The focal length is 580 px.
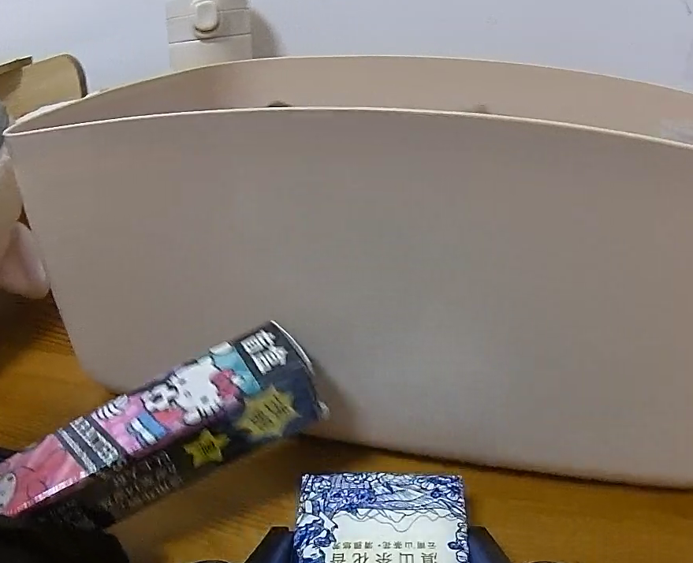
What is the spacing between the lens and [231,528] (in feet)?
0.564

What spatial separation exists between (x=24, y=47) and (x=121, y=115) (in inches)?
14.53

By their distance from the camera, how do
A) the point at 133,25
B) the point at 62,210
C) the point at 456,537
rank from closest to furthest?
the point at 456,537
the point at 62,210
the point at 133,25

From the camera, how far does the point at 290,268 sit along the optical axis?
16.3cm

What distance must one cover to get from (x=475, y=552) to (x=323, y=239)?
86mm

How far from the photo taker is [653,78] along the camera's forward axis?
0.393m

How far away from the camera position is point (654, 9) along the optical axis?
0.370 metres

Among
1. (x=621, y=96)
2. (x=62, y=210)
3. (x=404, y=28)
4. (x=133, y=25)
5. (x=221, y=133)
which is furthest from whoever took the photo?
(x=133, y=25)

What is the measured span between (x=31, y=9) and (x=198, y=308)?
513 mm

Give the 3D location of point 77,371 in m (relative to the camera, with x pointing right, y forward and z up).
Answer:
(-0.129, 0.259, -0.038)

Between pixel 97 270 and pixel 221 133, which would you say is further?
pixel 97 270

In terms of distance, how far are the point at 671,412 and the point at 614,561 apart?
4.9 cm

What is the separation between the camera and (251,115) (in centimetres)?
14.2

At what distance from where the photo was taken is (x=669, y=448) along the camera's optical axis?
0.157 meters

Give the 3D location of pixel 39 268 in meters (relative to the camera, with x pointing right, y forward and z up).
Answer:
(-0.172, 0.301, 0.015)

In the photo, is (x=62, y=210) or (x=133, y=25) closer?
(x=62, y=210)

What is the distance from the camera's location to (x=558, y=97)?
0.983ft

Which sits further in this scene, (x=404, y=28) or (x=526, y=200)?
(x=404, y=28)

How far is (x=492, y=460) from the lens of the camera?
7.09 inches

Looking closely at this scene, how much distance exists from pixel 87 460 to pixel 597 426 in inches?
5.71

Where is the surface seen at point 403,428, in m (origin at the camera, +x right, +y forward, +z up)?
(0.018, 0.181, -0.046)

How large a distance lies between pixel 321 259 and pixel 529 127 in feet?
0.211

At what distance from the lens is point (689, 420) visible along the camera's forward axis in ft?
0.496
